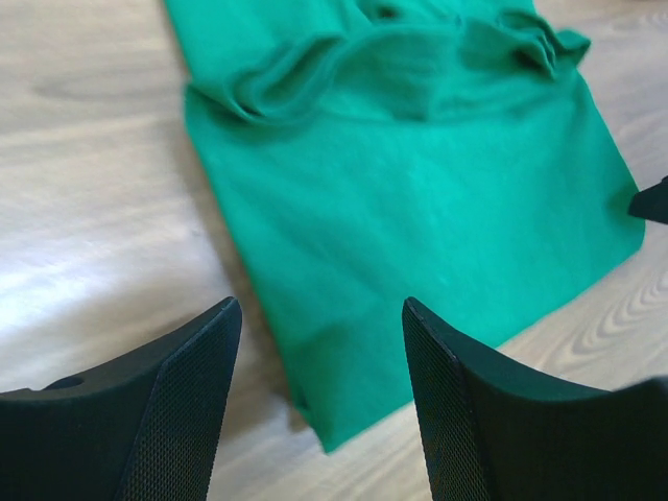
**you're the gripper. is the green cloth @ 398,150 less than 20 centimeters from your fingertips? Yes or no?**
yes

